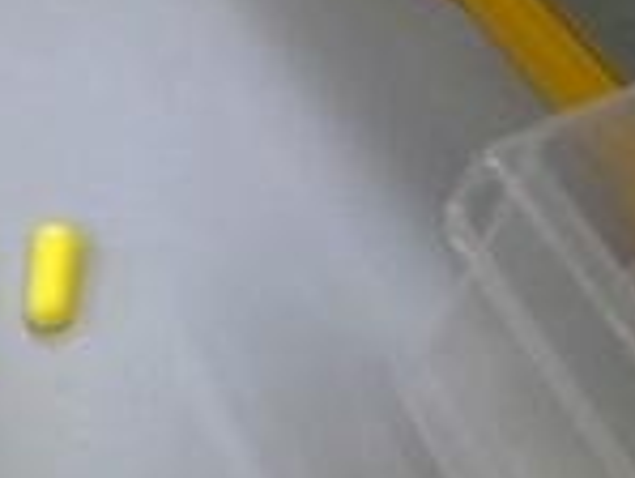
How far is the capsule at pixel (53, 275) from the point at (632, 74)? I need it in cm. Use a full sentence.
=> Measured point to point, the capsule at pixel (53, 275) and the point at (632, 74) are 15.8 cm apart.
How far is the point at (215, 202) to the point at (496, 66)? I need it in cm. Use a full sentence.
=> Between the point at (215, 202) and the point at (496, 66), the distance is 9.8 cm.
I'd like the distance from the camera to the capsule at pixel (53, 275). I need it in cm. Use a full sentence.
=> The distance from the camera to the capsule at pixel (53, 275) is 22.0 cm.
How far apart, point to point, are the point at (181, 78) and the point at (402, 177)? I need it in cm. Reply in plain English.
=> Straight-line distance, the point at (181, 78) to the point at (402, 177): 7.0 cm.
What is the depth value of the point at (496, 66)? I need it in cm. Use a full sentence.
=> The range from the camera to the point at (496, 66) is 28.4 cm.
Which is closer: the point at (172, 356), the point at (181, 78)? Use a full sentence.
=> Comparing the point at (172, 356) and the point at (181, 78), the smaller distance from the camera belongs to the point at (172, 356).
